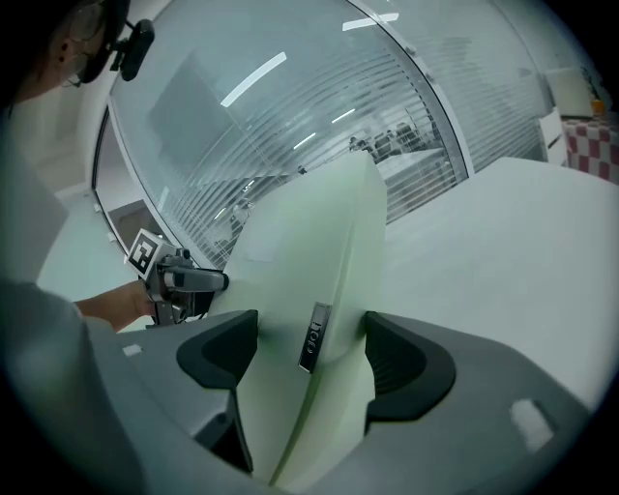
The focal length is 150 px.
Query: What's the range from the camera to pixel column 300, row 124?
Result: 32.4 cm
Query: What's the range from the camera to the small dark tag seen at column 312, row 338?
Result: 6.8 cm
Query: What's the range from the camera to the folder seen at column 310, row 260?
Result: 9.4 cm
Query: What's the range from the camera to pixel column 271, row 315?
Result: 9.4 cm
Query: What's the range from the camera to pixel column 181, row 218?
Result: 49.1 cm
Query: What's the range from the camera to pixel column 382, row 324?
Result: 6.0 cm
